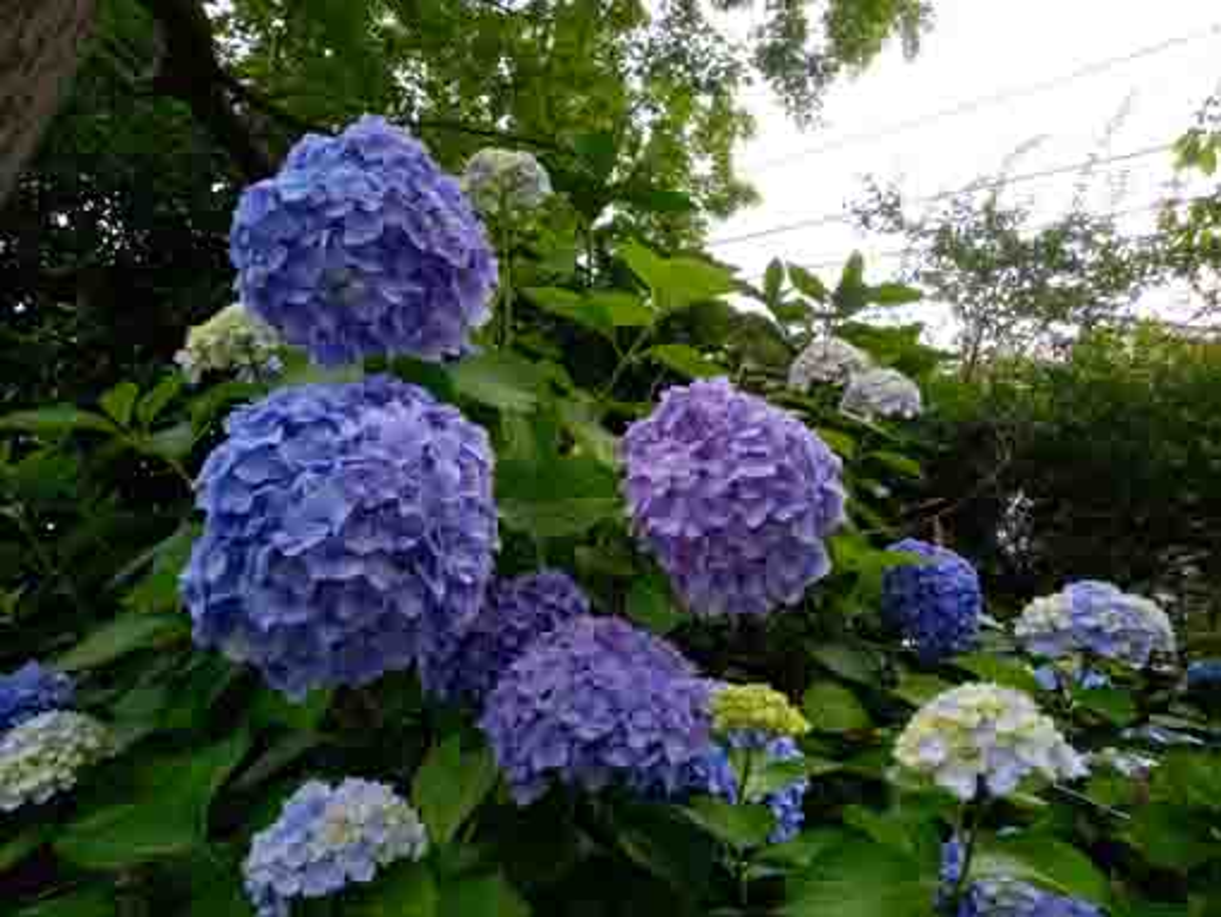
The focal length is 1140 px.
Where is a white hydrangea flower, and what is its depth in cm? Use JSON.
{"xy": [985, 743], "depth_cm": 75.7}
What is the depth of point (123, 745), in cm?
106.7
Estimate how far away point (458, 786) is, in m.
0.859
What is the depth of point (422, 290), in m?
0.912
